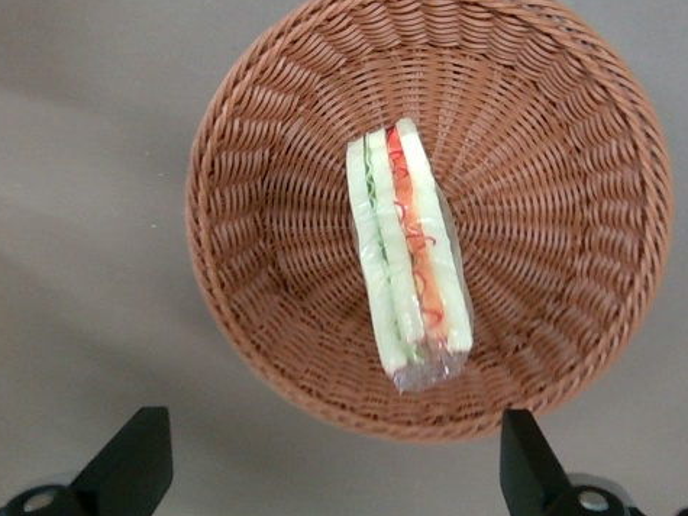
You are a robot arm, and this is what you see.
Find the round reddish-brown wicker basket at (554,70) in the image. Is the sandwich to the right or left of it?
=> Left
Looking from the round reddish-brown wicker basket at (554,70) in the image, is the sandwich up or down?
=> Down
